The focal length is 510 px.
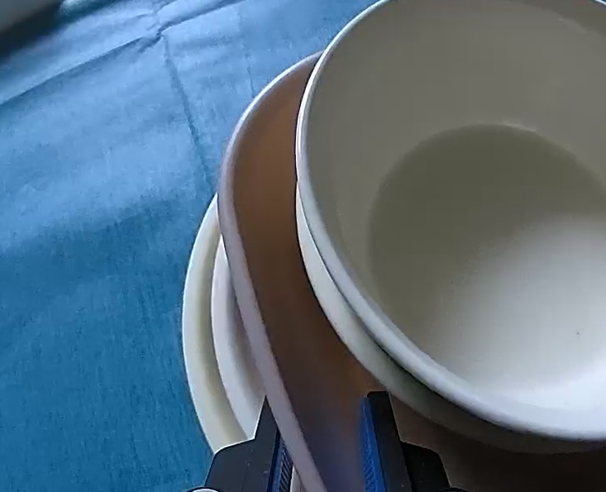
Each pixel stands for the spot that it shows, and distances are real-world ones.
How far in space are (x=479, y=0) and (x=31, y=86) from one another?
0.280 metres

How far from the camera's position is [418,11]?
0.382 ft

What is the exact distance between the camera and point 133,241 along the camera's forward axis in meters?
0.233

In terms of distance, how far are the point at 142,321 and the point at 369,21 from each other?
0.160 m

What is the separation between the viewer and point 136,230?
236 millimetres

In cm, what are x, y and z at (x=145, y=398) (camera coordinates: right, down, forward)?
(-6.7, 6.4, 20.2)

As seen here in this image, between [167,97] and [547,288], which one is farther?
[167,97]

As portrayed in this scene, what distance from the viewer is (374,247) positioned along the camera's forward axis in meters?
0.124

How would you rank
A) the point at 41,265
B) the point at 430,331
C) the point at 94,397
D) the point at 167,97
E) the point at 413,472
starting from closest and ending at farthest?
the point at 413,472, the point at 430,331, the point at 94,397, the point at 41,265, the point at 167,97

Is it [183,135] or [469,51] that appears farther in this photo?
[183,135]

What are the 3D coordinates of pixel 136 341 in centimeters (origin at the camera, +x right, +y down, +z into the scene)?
(-7.3, 4.1, 21.2)

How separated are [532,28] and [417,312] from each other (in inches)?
3.28

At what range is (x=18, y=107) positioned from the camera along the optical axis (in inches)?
11.05

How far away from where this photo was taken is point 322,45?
0.887ft

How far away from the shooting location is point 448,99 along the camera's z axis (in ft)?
0.432

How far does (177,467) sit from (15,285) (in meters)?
0.126

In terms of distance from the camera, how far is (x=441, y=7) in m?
0.118
